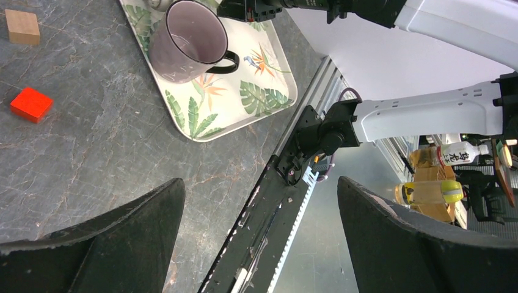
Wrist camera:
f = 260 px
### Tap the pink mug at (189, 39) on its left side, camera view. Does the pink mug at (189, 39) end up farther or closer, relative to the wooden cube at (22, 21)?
farther

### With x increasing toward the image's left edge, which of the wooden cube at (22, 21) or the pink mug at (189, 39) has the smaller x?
the pink mug

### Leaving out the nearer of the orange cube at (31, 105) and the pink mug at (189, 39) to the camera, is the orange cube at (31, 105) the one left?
no

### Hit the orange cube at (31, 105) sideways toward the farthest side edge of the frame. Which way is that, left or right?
right

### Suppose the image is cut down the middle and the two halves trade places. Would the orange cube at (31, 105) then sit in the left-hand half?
no

